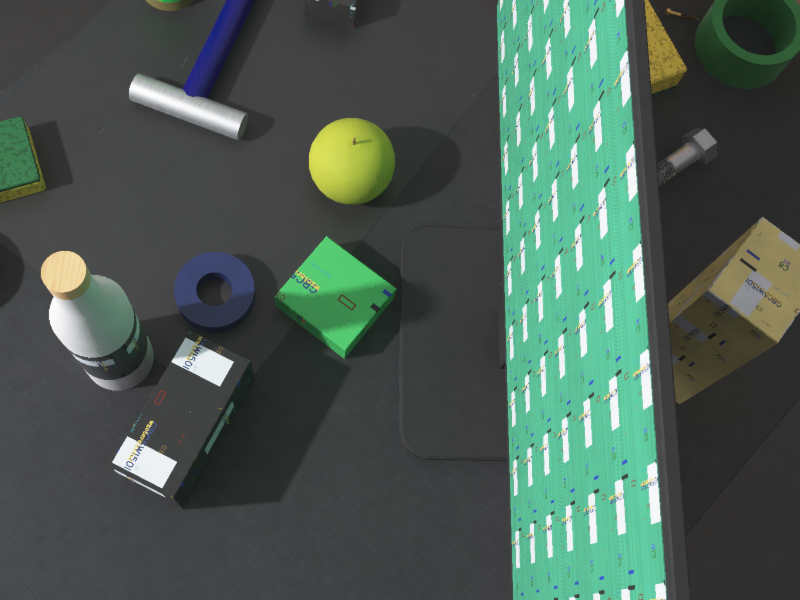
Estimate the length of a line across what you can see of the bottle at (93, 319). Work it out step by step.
Actual size ≈ 5.8 cm
Endpoints: (64, 343), (125, 295)
Size in pixels = √((125 - 64)² + (343 - 295)²) = 78 px
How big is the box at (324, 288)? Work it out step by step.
Actual size ≈ 8.2 cm
Endpoints: (299, 269), (371, 324)
Size in pixels = √((371 - 299)² + (324 - 269)²) = 91 px
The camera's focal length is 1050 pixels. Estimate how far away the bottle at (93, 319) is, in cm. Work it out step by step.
Distance = focal length · actual size / size in pixels = 1050 · 5.8 / 78 = 78.1 cm
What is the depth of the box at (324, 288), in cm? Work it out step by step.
Distance = focal length · actual size / size in pixels = 1050 · 8.2 / 91 = 94.6 cm
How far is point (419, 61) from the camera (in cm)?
105.3
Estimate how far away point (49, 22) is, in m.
1.786
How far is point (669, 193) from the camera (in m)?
1.034
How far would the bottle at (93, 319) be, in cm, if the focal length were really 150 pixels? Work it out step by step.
Distance = focal length · actual size / size in pixels = 150 · 5.8 / 78 = 11.2 cm
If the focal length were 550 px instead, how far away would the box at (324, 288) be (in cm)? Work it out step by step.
Distance = focal length · actual size / size in pixels = 550 · 8.2 / 91 = 49.6 cm
